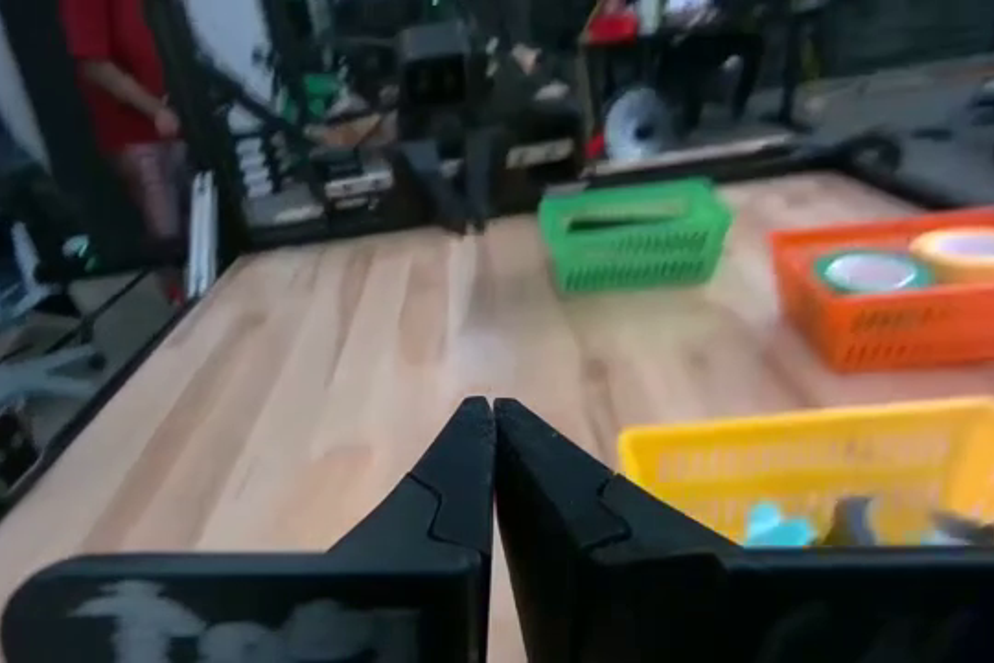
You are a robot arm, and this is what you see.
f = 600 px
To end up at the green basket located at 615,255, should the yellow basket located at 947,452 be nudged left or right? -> Left
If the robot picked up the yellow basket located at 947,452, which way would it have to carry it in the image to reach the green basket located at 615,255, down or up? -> Up
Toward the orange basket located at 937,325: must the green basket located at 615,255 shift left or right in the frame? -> Right
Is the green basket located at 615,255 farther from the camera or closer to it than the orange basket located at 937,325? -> Farther
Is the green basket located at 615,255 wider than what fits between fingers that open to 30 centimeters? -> No
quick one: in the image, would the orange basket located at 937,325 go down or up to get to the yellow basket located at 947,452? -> Down
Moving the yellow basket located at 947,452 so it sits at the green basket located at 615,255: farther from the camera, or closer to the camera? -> Farther
